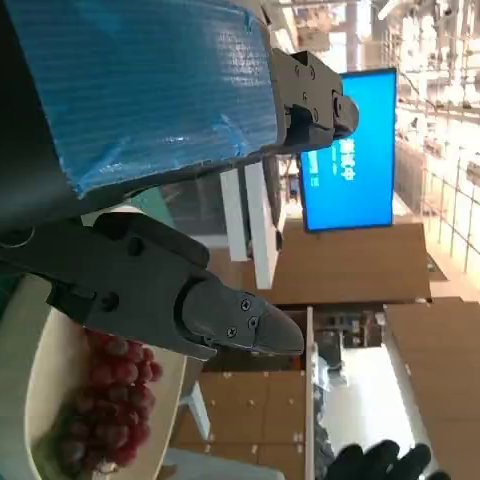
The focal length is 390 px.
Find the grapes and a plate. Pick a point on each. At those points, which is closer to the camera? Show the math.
Grapes: pixel (106, 399), depth ~ 32.2 cm
Plate: pixel (10, 381), depth ~ 22.2 cm
Compare the depths: 22.2 < 32.2
Closer: plate
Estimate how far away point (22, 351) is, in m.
0.225
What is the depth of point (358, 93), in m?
1.354
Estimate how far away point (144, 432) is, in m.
0.332
